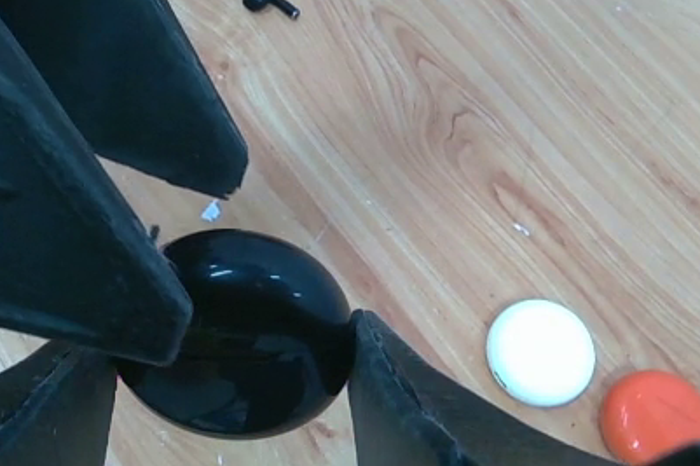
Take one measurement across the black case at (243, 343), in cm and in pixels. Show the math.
Real size ≈ 4.2 cm
Edge pixels: (206, 436), (285, 242)
Size in the image = √((285 - 206)² + (436 - 242)²) = 209 px
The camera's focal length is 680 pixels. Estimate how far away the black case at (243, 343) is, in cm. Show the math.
Depth = focal length · real size / size in the image = 680 · 4.2 / 209 = 13.7 cm
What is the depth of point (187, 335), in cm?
12.5
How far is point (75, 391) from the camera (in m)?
0.112
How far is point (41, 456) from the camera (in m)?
0.094
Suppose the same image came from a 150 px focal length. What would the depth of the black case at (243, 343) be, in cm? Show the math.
Depth = focal length · real size / size in the image = 150 · 4.2 / 209 = 3.0 cm
